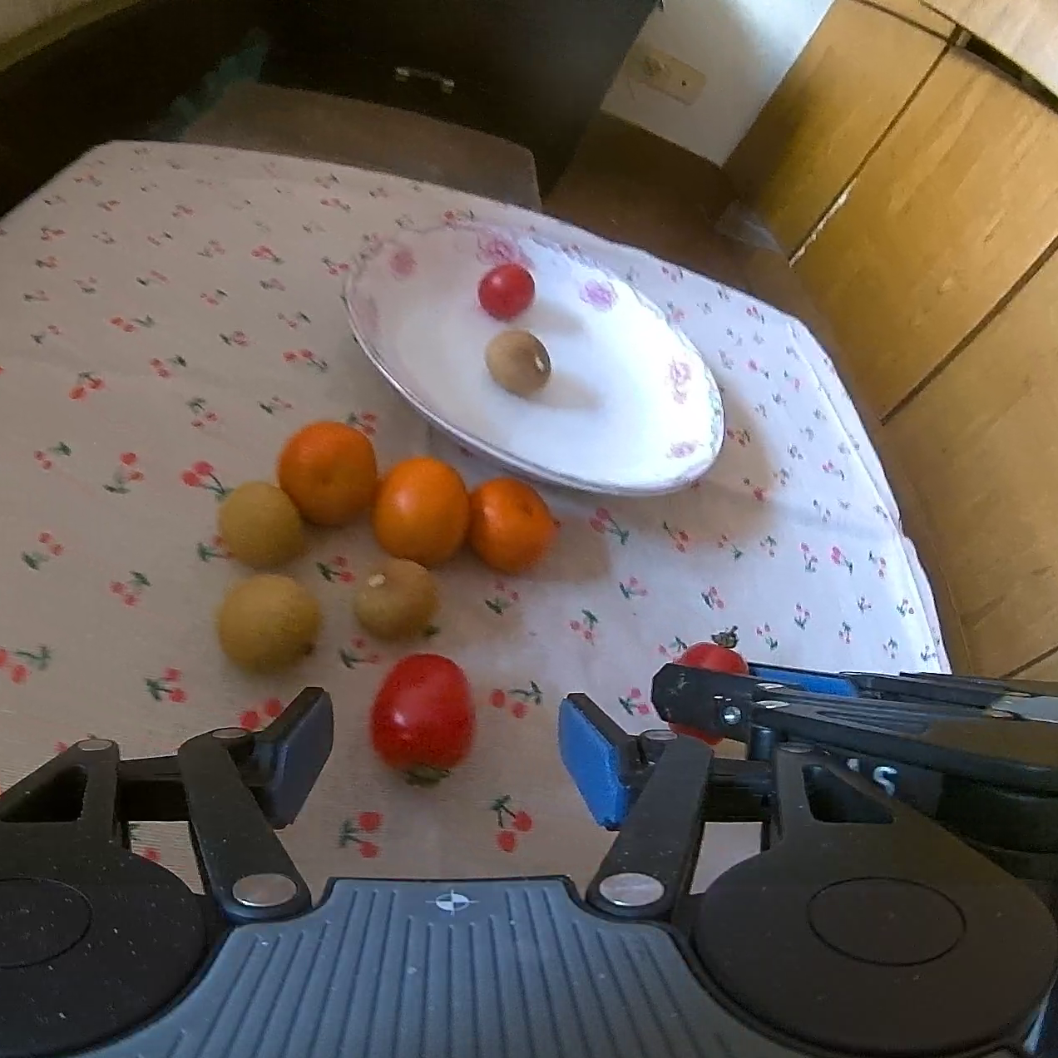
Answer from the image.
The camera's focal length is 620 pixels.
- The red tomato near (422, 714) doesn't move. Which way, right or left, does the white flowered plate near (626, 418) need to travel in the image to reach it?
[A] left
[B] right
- A
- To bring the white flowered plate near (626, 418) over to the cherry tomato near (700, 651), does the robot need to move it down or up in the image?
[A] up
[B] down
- B
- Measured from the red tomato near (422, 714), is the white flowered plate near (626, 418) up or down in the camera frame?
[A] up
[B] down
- A
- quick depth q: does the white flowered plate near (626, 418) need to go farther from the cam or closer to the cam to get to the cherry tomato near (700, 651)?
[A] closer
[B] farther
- A
